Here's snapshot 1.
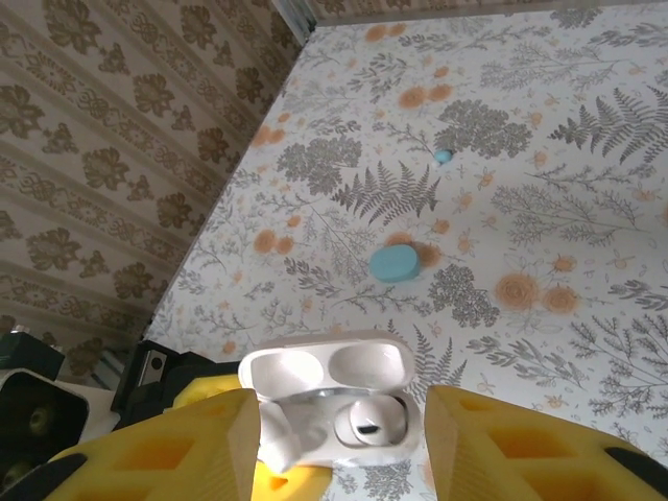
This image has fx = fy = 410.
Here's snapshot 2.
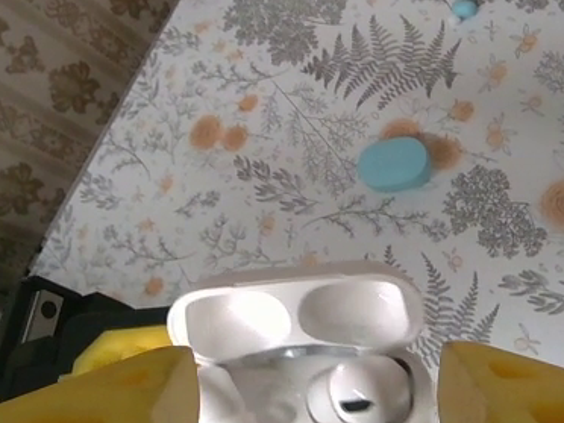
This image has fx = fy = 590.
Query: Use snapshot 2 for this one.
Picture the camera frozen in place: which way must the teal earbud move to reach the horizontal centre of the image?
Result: left
